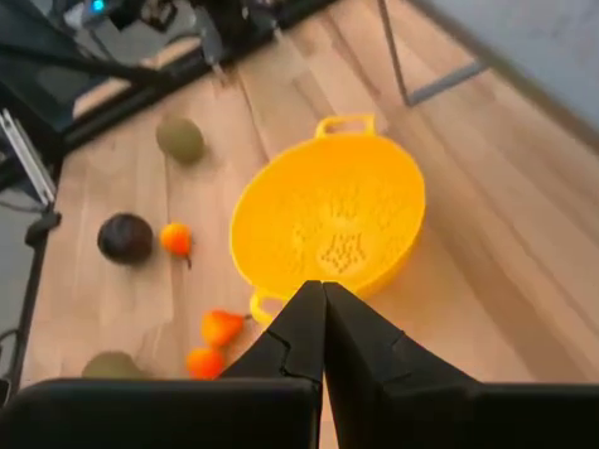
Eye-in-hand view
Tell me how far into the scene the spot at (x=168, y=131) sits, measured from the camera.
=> About 50.9 centimeters.
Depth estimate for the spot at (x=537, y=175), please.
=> About 33.4 centimeters.
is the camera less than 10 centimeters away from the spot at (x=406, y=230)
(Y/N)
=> N.
